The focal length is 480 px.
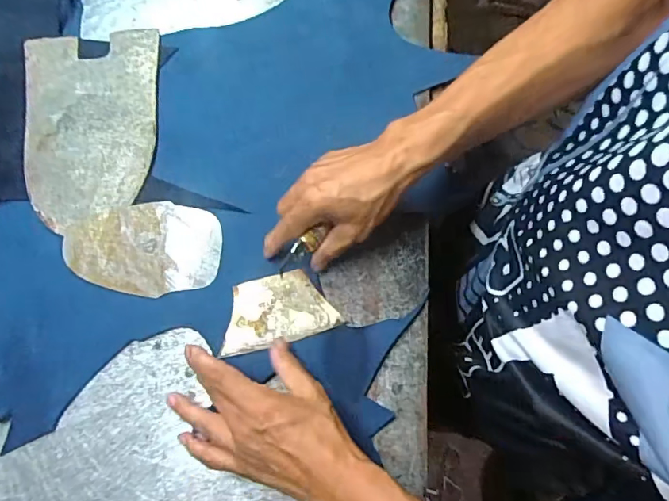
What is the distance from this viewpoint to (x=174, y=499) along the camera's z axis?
40.1 cm

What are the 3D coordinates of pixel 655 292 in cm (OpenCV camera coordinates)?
(17.3, 2.3, 26.0)

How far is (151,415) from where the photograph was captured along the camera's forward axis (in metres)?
0.424

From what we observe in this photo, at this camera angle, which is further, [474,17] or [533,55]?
[474,17]

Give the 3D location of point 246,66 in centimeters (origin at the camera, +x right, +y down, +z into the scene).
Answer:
(-10.3, -21.5, 56.0)

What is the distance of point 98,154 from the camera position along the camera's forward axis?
0.507m

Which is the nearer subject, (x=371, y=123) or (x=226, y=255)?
(x=226, y=255)

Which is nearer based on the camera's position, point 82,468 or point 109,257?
point 82,468

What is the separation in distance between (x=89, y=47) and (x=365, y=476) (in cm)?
54.8

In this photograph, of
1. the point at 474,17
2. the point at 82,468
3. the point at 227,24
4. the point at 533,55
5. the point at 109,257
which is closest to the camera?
the point at 533,55

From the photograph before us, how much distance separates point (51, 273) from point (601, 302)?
463 millimetres

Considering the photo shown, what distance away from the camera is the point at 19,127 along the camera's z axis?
52.9 centimetres

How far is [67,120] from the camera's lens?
0.522m

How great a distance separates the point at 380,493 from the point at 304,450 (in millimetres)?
60

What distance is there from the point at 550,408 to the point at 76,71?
23.02 inches

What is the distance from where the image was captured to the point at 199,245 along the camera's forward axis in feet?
1.539

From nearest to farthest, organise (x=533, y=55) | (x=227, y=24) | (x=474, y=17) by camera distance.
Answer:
(x=533, y=55), (x=227, y=24), (x=474, y=17)

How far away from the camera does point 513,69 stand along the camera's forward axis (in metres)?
0.362

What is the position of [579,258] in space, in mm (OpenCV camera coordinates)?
(155, 5, 304)

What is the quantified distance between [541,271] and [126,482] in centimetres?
37.3

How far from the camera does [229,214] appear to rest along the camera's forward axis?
48.6cm

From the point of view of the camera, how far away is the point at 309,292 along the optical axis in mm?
459
